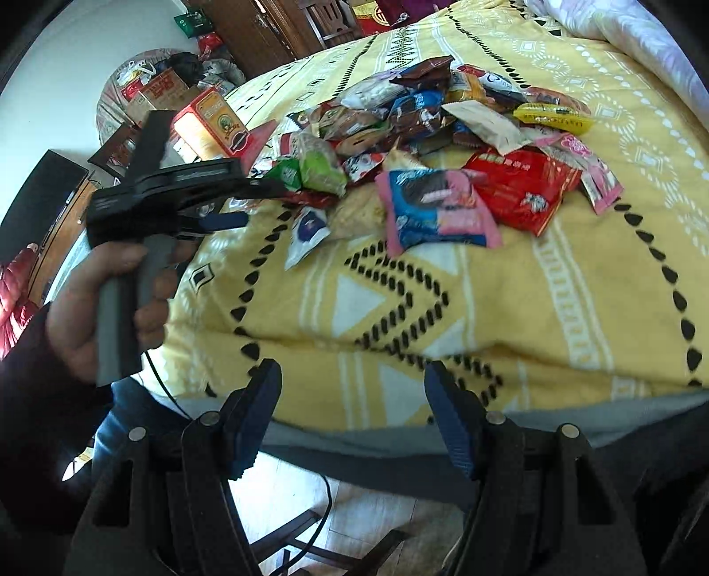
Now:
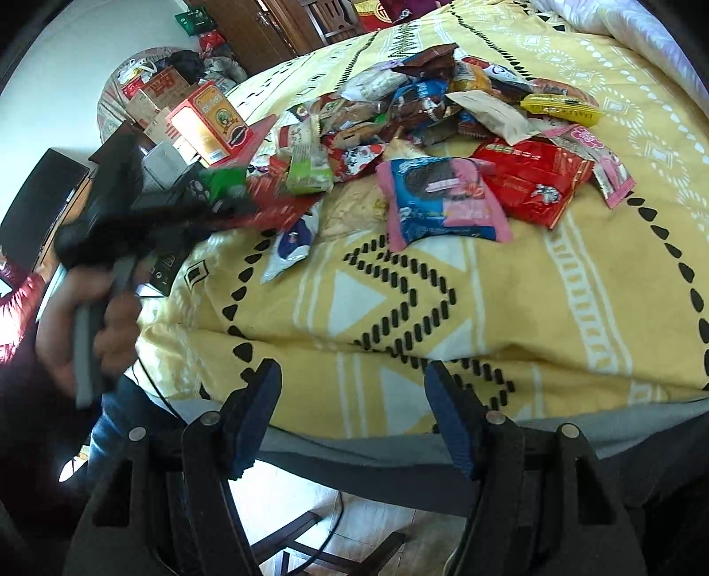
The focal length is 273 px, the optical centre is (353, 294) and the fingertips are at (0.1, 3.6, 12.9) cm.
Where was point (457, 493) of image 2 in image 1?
[456, 481]
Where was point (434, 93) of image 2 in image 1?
[430, 104]
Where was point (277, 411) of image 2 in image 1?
[278, 410]
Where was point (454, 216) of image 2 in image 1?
[448, 224]
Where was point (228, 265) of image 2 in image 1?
[233, 268]
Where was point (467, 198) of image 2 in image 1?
[460, 207]
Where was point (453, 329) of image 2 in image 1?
[446, 328]
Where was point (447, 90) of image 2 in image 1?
[443, 101]
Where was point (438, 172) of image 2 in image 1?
[432, 183]
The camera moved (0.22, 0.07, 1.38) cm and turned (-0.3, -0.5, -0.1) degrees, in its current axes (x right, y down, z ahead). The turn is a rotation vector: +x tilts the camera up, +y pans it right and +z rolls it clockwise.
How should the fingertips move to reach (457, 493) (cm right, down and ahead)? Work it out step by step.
Match in image 1: (456, 481)
Lens distortion: too large to triangulate
Estimated depth ≈ 11.5 cm
Right of the camera ≈ 5.9 cm
Down from the camera ≈ 11.2 cm
From the fingertips = (right, down, depth) - fingertips = (5.9, 11.2, 11.5) - (0.1, 3.6, 12.9) = (5.8, 7.6, -1.4) cm
If I closed now, would that point be between the fingertips? no
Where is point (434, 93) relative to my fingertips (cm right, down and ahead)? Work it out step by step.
Match in image 1: (430, 104)
Lens distortion: too large to triangulate
Estimated depth ≈ 18.1 cm
Right of the camera ≈ 7.0 cm
Down from the camera ≈ -17.4 cm
From the fingertips = (right, down, depth) - fingertips = (7.0, -17.4, 18.1) - (0.1, 3.6, 12.9) = (6.9, -21.0, 5.2) cm
If I closed now, would that point be between the fingertips? no
